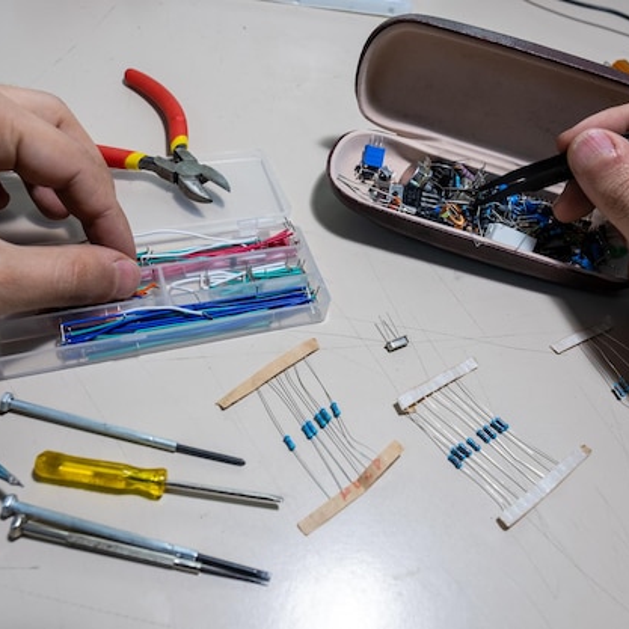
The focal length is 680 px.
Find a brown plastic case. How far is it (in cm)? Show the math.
Position in the image: (472, 121)
Edges: (358, 85), (623, 263)
Span in pixels = √((623 - 358)² + (263 - 85)²) = 319 px
Physical span ≈ 14.9 cm
Distance = focal length × physical span / span in pixels = 680 × 14.9 / 319 = 31.8 cm
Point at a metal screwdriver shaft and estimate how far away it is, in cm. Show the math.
Position in the image: (122, 536)
Edges: (2, 503), (267, 575)
Span in pixels = √((267 - 2)² + (575 - 503)²) = 275 px
Physical span ≈ 9.3 cm
Distance = focal length × physical span / span in pixels = 680 × 9.3 / 275 = 23.0 cm
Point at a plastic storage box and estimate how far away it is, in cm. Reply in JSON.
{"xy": [168, 297], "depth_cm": 28.1}
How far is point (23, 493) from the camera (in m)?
0.238
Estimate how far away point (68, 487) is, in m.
0.241
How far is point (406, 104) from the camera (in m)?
0.328
